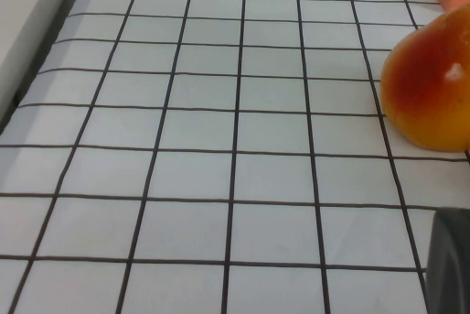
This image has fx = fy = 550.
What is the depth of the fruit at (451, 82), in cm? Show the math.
Physical size: about 10.0 cm
Edges: (451, 10), (451, 151)
Apparent size = 151 - 10 = 141 px
Depth = focal length * physical size / apparent size = 550 * 10.0 / 141 = 39.0 cm
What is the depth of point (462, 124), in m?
0.373
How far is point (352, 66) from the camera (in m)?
0.487
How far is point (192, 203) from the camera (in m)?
0.362
